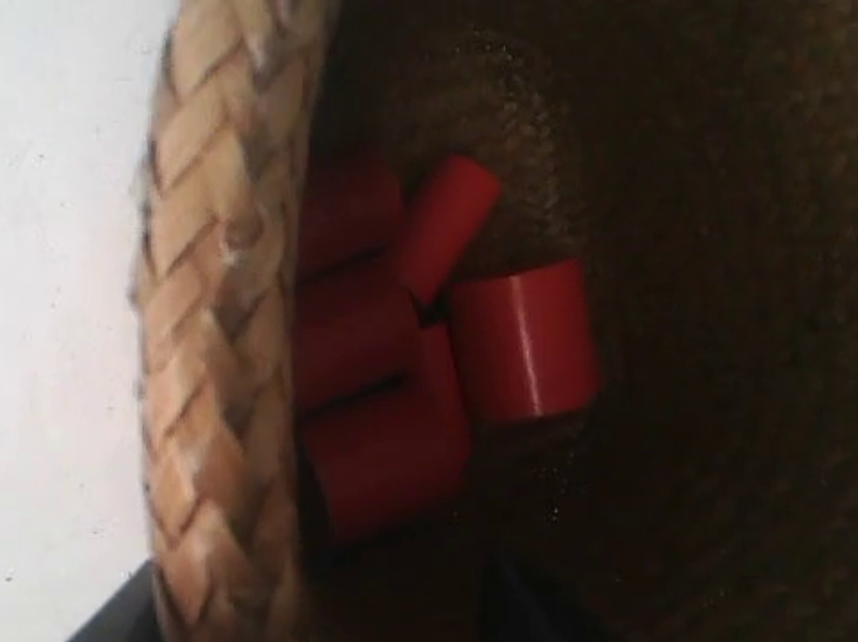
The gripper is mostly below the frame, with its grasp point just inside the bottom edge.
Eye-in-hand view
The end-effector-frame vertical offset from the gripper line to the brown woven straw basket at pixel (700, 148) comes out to 4.3cm up.
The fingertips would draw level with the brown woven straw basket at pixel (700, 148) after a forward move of 19.6cm.
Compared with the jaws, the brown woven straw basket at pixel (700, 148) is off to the right.
